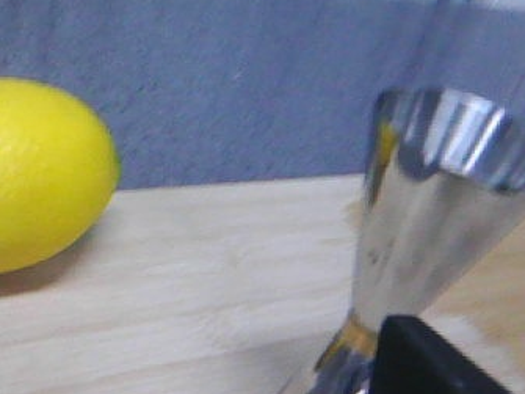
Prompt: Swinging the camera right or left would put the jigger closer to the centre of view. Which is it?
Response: Right.

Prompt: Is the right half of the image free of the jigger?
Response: No.

